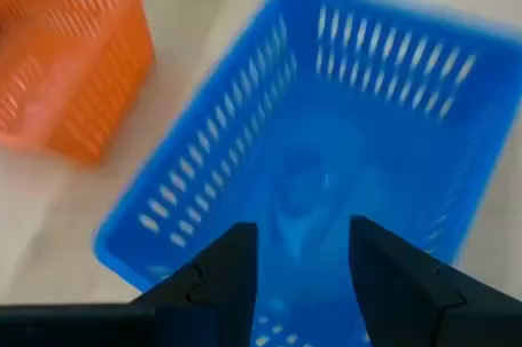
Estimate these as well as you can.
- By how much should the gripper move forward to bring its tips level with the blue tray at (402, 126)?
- roughly 3.8in
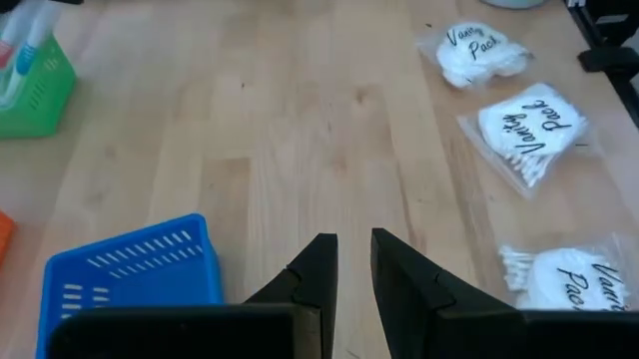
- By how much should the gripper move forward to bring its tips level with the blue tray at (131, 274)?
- roughly 5.0in
